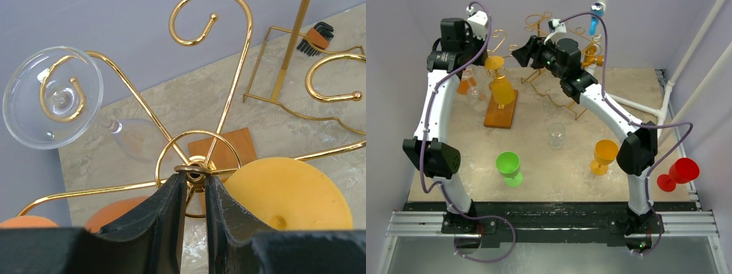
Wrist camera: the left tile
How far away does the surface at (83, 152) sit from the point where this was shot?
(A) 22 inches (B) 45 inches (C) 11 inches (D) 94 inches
A
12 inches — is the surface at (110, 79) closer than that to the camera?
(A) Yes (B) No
B
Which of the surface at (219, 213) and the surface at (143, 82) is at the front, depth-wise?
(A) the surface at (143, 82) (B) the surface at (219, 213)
B
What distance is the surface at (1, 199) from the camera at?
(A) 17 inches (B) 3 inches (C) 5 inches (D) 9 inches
A
